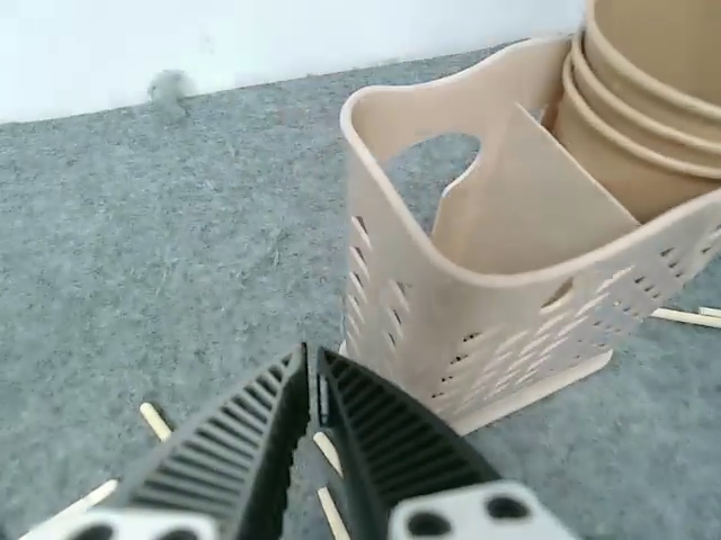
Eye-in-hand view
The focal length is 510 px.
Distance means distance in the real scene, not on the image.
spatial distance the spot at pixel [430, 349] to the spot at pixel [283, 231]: 18.3 cm.
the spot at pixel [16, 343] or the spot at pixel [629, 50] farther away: The spot at pixel [16, 343].
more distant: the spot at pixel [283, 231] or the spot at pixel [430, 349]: The spot at pixel [283, 231].
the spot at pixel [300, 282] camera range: 28.9 cm.
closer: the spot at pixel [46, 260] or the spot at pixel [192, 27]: The spot at pixel [46, 260].
